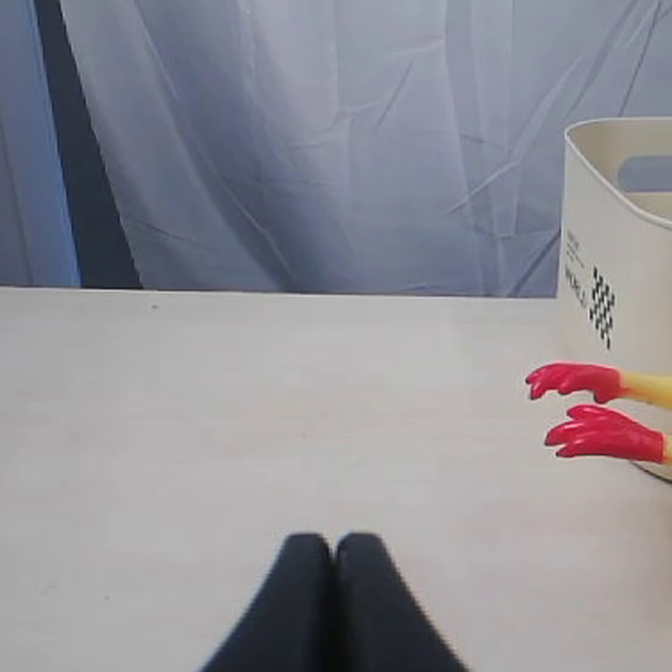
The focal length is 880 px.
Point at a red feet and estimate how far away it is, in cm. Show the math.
Position in the image: (597, 431)
Edge pixels: (553, 429), (664, 436)
Size in the image = √((664 - 553)² + (436 - 429)²) = 111 px
True size ≈ 4.3 cm
Depth = focal length × true size / size in the image = 880 × 4.3 / 111 = 34.1 cm
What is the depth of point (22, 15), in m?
0.934
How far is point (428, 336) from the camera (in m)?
0.631
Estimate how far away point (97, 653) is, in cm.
36.9
